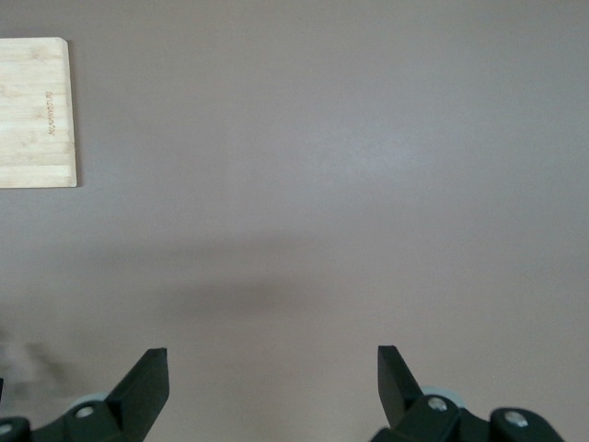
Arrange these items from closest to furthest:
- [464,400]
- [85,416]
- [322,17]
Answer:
[85,416] → [322,17] → [464,400]

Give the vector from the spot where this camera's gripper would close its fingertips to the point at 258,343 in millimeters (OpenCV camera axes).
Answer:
(-56, 149, 452)

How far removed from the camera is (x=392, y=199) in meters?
0.585

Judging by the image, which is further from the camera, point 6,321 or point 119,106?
point 6,321

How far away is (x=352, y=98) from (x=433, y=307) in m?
0.371

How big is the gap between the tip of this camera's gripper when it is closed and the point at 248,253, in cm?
44.5

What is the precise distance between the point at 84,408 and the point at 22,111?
663 mm

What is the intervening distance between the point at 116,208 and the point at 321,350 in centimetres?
42.7

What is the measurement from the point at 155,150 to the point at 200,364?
0.377m

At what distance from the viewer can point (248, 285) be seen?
60.8 cm

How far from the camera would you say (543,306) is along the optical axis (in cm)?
59.0

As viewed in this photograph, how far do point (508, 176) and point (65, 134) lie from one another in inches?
28.77

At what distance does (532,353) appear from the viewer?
0.598 m

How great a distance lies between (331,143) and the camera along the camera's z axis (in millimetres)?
581

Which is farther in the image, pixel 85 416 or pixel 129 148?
pixel 129 148

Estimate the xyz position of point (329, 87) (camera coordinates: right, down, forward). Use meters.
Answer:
(0.052, -0.217, 0.574)

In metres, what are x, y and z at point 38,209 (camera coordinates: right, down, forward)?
(-0.448, -0.022, 0.610)

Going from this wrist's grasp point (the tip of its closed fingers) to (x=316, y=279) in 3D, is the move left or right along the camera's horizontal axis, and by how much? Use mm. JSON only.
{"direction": "right", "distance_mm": 43}

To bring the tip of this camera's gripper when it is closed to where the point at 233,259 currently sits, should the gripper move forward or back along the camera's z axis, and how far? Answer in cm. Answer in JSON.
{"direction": "forward", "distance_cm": 44.1}

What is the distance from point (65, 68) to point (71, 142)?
12.0 centimetres

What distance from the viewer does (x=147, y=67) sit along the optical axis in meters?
0.582

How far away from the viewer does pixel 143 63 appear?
1.909 ft

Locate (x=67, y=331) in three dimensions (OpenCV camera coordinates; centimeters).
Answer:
(-40.9, 19.5, 62.9)

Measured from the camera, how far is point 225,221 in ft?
1.968

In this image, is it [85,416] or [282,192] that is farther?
[282,192]

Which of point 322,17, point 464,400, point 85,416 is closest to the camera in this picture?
point 85,416

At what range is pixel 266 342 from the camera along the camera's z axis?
61.5 cm
